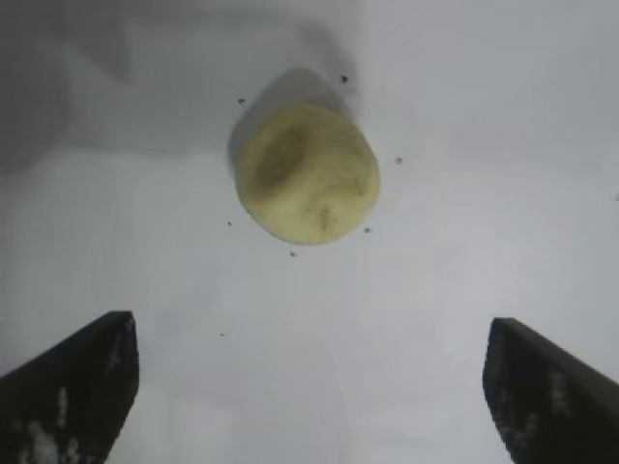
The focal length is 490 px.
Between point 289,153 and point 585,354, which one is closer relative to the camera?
point 289,153

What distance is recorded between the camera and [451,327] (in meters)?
0.235

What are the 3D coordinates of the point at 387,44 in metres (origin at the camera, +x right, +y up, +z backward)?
(0.032, 0.075, -0.211)

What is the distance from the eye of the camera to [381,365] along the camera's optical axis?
9.41 inches

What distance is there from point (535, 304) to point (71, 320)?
0.717 ft

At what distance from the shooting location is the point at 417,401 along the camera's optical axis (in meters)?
0.242

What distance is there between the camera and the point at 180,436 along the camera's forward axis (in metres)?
0.248

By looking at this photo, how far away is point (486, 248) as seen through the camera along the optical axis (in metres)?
0.228

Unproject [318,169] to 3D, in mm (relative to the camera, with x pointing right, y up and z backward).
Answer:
(2, 19, -179)

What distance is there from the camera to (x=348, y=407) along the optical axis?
0.243m

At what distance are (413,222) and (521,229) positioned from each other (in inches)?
1.92

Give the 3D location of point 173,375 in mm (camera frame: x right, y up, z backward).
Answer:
(-67, -75, -242)

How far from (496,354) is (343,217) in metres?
0.087

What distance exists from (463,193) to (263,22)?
0.376ft

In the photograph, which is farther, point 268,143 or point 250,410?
point 250,410

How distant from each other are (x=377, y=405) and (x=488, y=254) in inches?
3.56

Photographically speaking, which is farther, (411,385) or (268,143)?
(411,385)

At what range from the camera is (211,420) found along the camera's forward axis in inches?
9.68

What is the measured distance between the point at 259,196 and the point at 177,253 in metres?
0.066

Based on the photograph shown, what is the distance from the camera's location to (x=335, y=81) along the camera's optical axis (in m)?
0.213

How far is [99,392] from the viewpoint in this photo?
10.1 centimetres
